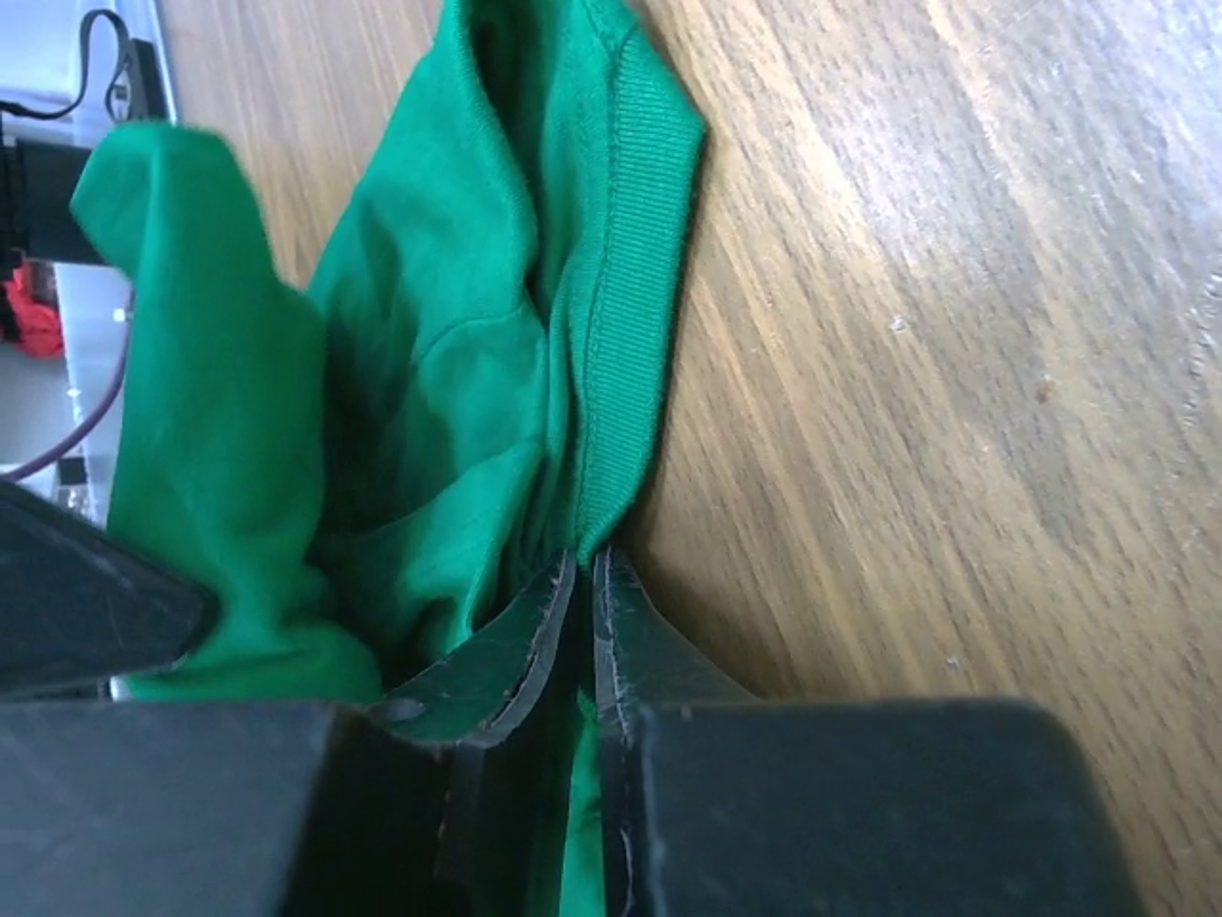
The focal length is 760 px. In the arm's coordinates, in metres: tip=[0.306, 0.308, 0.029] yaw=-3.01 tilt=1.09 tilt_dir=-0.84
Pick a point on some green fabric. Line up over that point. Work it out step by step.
Green fabric: pixel (363, 453)
Where the gripper would land: (588, 561)
Error right in the picture ≈ -0.078 m
Error up in the picture ≈ 0.020 m
Picture right, in the arm's axes = (cos(yaw), sin(yaw)) = (cos(-3.01), sin(-3.01)) = (-0.991, -0.131)
Picture up, in the arm's axes = (-sin(yaw), cos(yaw)) = (0.131, -0.991)
Move = error right × picture right + error up × picture up = -0.078 × (-0.991, -0.131) + 0.020 × (0.131, -0.991) = (0.080, -0.010) m
New position = tip + move = (0.306, 0.308) + (0.080, -0.010) = (0.386, 0.298) m
Distance to move = √(0.080² + (-0.010)²) = 0.081 m
Already lined up (within 0.02 m)? 0.081 ≥ 0.02, so no
